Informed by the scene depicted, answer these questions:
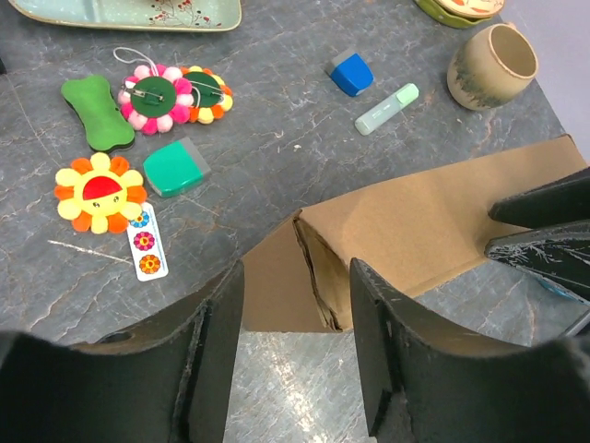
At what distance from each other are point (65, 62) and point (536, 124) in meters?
0.663

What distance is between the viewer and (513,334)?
449 mm

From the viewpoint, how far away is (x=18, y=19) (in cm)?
33.6

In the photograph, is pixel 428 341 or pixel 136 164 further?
pixel 136 164

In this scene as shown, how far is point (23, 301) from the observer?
27.9 cm

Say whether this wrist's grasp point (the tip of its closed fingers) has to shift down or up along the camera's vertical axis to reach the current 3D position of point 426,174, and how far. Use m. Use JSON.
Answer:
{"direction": "up", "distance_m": 0.047}

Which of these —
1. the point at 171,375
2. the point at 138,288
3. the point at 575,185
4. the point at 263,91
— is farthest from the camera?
the point at 263,91

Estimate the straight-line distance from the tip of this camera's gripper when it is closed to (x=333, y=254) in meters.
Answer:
0.036

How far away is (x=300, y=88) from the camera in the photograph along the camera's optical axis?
43.3cm

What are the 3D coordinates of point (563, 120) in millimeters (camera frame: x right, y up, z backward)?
(467, 181, -635)

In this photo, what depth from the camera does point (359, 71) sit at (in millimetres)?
447

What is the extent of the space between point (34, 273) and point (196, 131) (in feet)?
0.626

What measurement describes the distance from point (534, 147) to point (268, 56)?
0.301 m

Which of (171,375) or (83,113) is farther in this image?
(83,113)

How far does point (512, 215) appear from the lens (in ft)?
0.736

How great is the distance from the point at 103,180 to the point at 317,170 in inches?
8.47

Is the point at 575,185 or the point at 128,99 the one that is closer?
the point at 575,185

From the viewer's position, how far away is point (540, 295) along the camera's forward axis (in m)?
0.486

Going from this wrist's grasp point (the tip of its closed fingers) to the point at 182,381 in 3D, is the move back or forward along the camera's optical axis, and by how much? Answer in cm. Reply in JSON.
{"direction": "back", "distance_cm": 7.7}

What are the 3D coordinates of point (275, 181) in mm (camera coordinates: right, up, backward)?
(-27, 44, -386)

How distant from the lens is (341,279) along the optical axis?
0.181 metres

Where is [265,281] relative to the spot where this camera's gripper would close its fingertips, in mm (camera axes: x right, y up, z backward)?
(-21, -21, -89)

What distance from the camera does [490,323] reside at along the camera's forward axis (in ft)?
1.446

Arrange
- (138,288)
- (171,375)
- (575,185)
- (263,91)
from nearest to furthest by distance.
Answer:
(171,375), (575,185), (138,288), (263,91)

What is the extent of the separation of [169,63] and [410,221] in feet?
1.037

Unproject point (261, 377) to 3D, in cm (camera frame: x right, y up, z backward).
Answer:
(-3.5, -14.0, -32.7)

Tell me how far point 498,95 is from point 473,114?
6.4 centimetres
